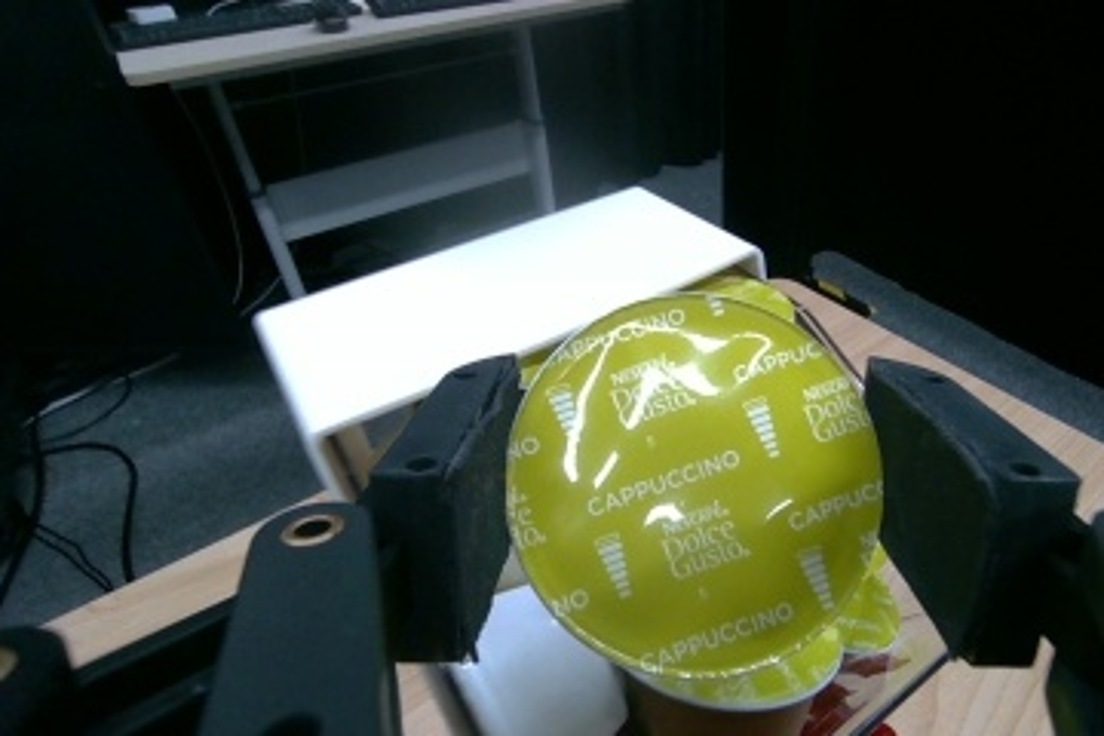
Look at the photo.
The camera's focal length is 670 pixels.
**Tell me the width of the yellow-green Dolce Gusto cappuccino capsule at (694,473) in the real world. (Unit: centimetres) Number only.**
4.9

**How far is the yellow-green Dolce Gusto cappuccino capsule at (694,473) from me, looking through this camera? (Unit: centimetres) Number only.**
8.2

